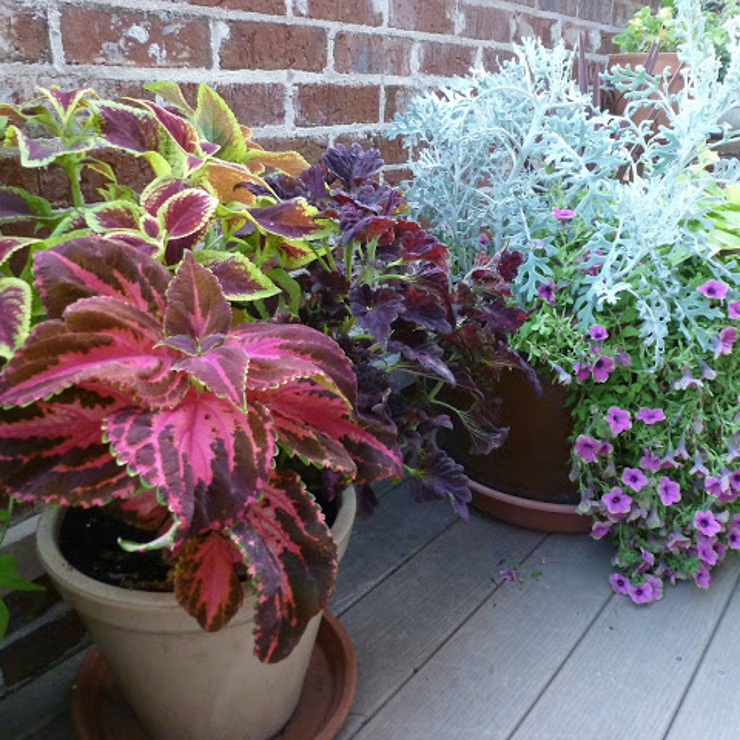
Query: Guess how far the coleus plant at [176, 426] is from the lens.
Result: 63.1 cm.
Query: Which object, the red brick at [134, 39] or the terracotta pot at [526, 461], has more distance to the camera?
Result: The terracotta pot.
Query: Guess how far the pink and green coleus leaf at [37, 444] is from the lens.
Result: 63.7 cm.
